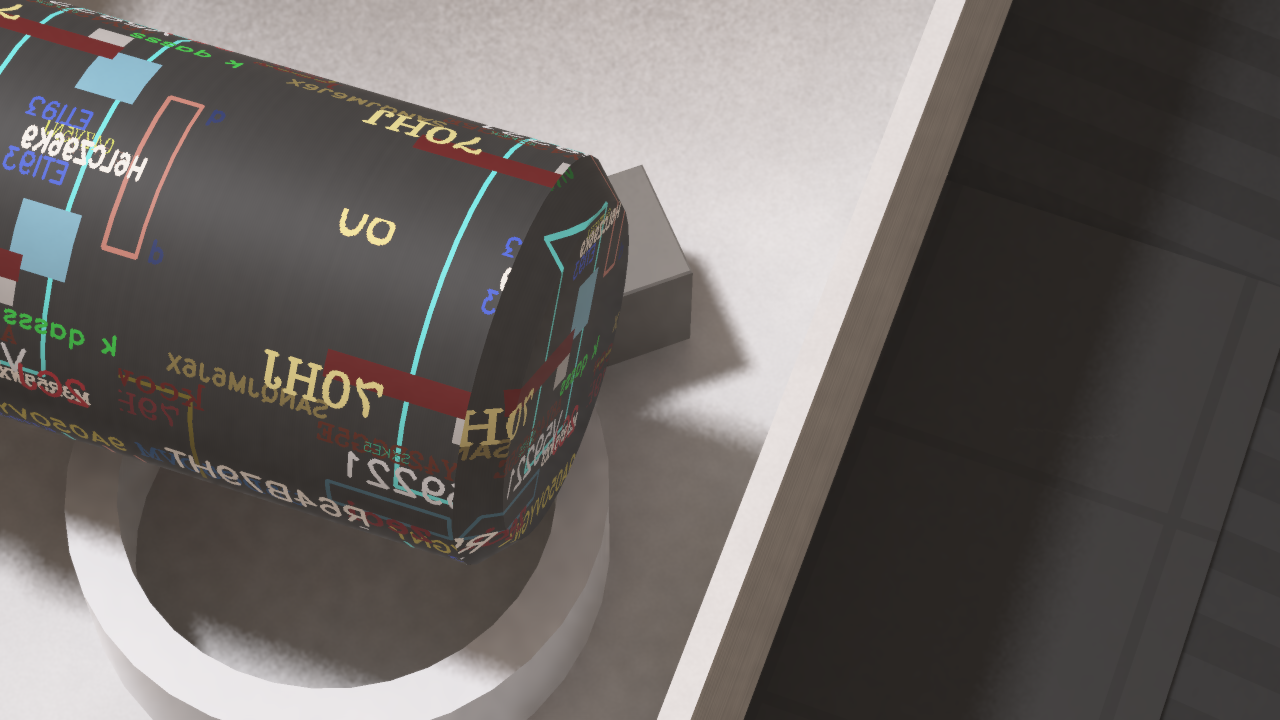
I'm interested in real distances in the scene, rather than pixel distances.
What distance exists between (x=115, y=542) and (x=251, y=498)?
0.121 ft

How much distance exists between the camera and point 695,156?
605mm

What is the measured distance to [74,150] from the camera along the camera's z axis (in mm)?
495

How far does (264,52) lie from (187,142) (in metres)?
0.124

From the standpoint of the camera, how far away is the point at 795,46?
617 mm

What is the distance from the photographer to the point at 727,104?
2.004 ft

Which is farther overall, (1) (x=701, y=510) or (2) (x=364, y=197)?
(1) (x=701, y=510)

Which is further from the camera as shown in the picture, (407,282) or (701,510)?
(701,510)

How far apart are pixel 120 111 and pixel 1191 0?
0.234 metres

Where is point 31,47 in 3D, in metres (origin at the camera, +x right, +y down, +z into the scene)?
(-0.098, -0.050, 0.507)

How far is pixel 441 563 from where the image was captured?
0.564m

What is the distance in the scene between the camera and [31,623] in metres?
0.558

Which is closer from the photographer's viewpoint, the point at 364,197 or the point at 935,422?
the point at 364,197

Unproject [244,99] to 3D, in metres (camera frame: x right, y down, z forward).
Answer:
(-0.063, -0.041, 0.502)

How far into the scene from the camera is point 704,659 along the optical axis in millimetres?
477

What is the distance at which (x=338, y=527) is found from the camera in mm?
567

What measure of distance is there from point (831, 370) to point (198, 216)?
10.5 cm

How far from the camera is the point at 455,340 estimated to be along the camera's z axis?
48.0 centimetres

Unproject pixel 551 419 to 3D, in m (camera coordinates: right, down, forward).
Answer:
(-0.014, 0.010, 0.511)

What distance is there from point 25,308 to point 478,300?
0.243ft

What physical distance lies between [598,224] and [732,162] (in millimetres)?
106
